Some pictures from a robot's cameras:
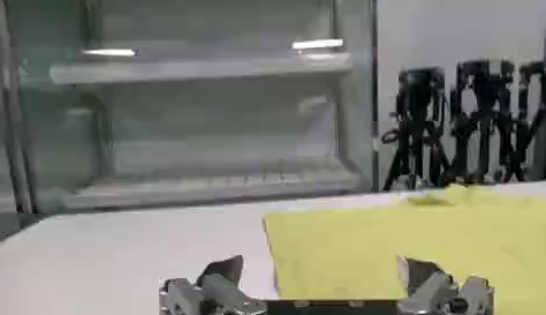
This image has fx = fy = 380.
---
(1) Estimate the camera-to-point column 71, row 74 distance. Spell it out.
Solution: one hundred fourteen centimetres
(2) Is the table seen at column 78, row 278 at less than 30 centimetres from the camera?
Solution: no
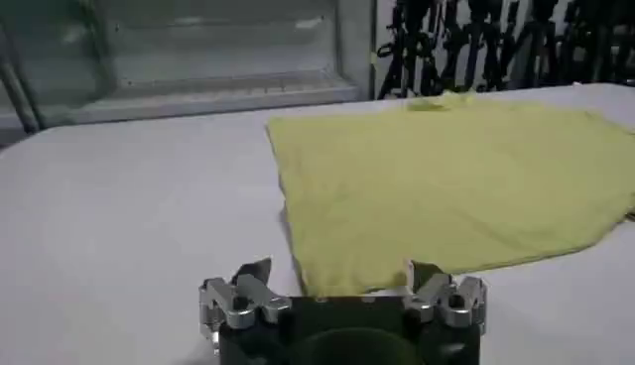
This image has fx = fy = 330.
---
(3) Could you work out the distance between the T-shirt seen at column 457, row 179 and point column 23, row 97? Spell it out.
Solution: one hundred seven centimetres
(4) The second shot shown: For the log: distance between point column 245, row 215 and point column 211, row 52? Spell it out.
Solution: one hundred twenty centimetres
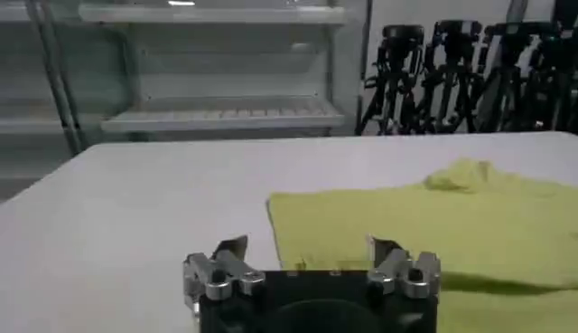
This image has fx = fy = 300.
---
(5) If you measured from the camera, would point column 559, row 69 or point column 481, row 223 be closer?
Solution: point column 481, row 223
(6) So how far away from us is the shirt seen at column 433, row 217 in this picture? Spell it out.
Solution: forty centimetres
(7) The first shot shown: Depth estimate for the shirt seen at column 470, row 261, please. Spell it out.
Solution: forty-three centimetres
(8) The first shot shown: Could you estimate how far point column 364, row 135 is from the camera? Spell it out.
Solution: one hundred fourteen centimetres
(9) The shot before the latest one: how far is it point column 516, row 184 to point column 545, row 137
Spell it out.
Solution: eighteen centimetres
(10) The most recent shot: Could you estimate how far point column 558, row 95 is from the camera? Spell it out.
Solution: one hundred thirty-two centimetres
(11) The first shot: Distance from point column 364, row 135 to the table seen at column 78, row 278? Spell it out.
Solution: eighty-seven centimetres
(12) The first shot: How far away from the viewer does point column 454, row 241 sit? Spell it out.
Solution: forty-nine centimetres
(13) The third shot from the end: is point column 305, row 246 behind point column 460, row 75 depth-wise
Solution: no
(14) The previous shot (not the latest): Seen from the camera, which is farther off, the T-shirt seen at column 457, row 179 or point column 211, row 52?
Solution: point column 211, row 52
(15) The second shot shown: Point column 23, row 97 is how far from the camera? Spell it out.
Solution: eighty-five centimetres
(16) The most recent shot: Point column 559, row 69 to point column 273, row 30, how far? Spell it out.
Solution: one hundred thirty centimetres
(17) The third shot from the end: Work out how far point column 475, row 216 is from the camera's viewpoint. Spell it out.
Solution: fifty-nine centimetres
